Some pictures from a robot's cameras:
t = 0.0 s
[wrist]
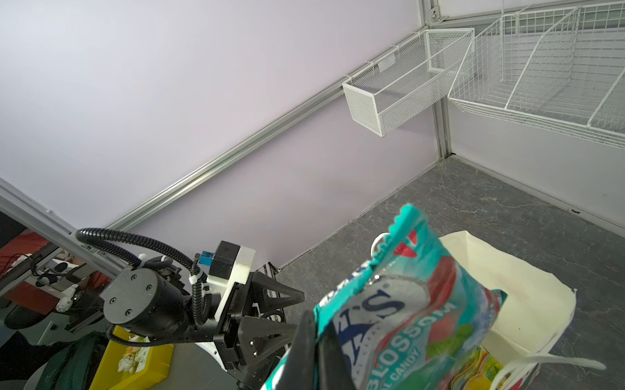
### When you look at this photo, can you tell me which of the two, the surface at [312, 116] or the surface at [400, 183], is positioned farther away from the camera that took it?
Seen from the camera, of the surface at [312, 116] and the surface at [400, 183] the further one is the surface at [400, 183].

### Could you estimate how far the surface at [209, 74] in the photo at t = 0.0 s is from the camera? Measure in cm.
In camera coordinates, the surface at [209, 74] in the photo at t = 0.0 s has a depth of 51.9 centimeters.

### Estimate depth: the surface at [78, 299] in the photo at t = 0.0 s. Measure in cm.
The surface at [78, 299] in the photo at t = 0.0 s sits 104.6 centimeters from the camera.

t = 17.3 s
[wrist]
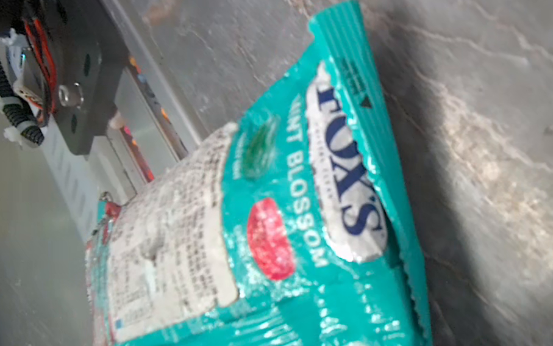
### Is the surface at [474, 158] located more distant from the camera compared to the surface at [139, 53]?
no

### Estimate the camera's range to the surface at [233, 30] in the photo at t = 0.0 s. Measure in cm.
The camera is separated from the surface at [233, 30] in the photo at t = 0.0 s by 49.8 centimeters.

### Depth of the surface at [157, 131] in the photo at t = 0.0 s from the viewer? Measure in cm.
The z-distance from the camera to the surface at [157, 131] in the photo at t = 0.0 s is 53.5 centimeters.

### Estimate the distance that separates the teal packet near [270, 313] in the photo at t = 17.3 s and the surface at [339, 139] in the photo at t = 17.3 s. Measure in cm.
The teal packet near [270, 313] in the photo at t = 17.3 s and the surface at [339, 139] in the photo at t = 17.3 s are 4.4 centimeters apart.

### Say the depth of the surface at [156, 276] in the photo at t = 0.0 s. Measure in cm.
The surface at [156, 276] in the photo at t = 0.0 s has a depth from the camera of 27.3 centimeters.

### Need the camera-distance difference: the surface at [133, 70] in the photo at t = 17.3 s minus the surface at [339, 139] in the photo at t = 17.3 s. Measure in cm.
The surface at [133, 70] in the photo at t = 17.3 s is farther from the camera than the surface at [339, 139] in the photo at t = 17.3 s by 12.3 centimeters.

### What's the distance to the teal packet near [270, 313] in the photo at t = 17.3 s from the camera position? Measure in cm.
The teal packet near [270, 313] in the photo at t = 17.3 s has a depth from the camera of 10.4 centimeters.

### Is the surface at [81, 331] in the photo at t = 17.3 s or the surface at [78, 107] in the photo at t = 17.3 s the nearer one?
Between the surface at [81, 331] in the photo at t = 17.3 s and the surface at [78, 107] in the photo at t = 17.3 s, the one that comes first in depth is the surface at [78, 107] in the photo at t = 17.3 s.

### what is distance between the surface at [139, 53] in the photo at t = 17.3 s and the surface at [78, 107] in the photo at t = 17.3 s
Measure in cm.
As the crow flies, the surface at [139, 53] in the photo at t = 17.3 s to the surface at [78, 107] in the photo at t = 17.3 s is 5.5 centimeters.

